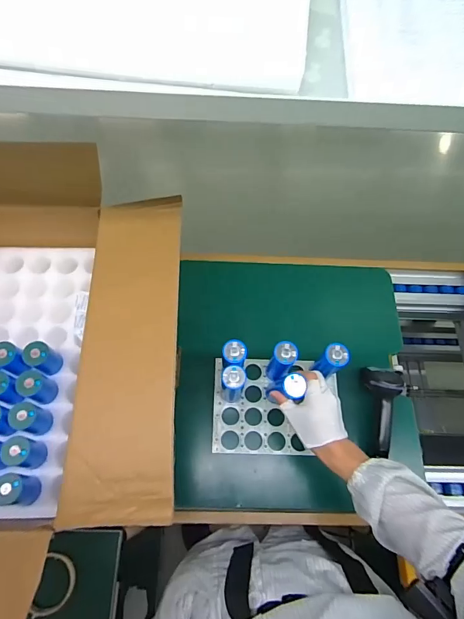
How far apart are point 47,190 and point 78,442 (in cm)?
48.8

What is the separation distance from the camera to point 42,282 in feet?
2.310

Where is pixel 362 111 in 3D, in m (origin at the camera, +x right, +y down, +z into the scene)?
(0.294, -0.448, 0.851)

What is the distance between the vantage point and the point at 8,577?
40.0 cm

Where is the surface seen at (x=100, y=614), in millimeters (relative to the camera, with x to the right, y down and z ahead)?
(-219, 505, 624)

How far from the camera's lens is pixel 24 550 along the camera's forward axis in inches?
16.47

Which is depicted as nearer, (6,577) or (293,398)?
(6,577)

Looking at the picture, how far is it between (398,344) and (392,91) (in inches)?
23.33

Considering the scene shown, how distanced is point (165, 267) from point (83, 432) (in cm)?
24.8

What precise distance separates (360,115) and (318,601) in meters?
0.905

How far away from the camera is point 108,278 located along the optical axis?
0.566 metres

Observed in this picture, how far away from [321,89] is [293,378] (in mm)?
410

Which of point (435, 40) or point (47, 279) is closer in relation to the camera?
point (435, 40)

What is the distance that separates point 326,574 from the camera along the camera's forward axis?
1.582 feet

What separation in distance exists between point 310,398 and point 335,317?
381 millimetres

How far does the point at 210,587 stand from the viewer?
0.490 meters

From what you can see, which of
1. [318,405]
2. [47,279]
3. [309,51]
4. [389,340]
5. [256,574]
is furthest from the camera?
[389,340]

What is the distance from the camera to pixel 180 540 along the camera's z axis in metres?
1.312

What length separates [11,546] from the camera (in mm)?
411

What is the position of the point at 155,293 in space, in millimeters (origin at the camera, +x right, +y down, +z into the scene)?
(-109, -22, 535)

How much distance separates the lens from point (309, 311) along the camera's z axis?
968 millimetres

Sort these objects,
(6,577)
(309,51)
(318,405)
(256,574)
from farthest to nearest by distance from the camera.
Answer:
(318,405), (256,574), (6,577), (309,51)

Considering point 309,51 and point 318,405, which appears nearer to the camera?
point 309,51
